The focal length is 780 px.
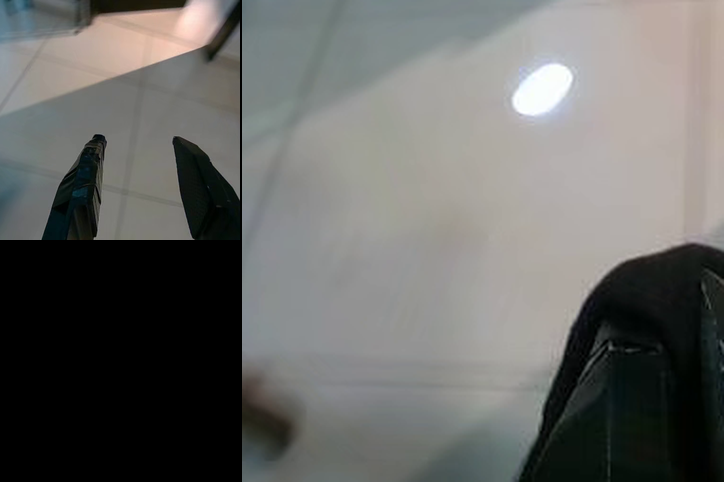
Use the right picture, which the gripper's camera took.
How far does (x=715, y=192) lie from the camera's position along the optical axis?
2.689 feet

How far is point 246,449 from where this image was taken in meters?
0.906

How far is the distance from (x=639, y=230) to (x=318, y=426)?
0.397m

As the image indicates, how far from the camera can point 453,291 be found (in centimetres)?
86.3

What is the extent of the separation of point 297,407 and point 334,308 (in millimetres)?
109

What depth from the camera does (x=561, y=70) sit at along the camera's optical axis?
0.965m

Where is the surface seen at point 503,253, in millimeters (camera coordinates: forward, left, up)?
(862, -23, -13)

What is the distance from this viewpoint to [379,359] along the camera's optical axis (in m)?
0.865

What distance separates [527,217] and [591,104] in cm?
16.7

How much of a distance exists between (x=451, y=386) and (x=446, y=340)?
0.159 ft

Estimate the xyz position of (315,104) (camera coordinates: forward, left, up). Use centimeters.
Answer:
(105.5, 21.7, 17.9)

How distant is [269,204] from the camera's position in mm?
987

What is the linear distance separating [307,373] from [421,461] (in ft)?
0.516

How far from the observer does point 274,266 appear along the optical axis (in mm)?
943

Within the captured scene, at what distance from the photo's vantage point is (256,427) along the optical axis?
2.862ft

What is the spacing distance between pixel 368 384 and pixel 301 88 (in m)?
0.435

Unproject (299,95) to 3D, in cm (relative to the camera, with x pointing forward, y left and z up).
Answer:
(107.3, 24.0, 19.5)

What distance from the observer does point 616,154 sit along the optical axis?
87.9 cm
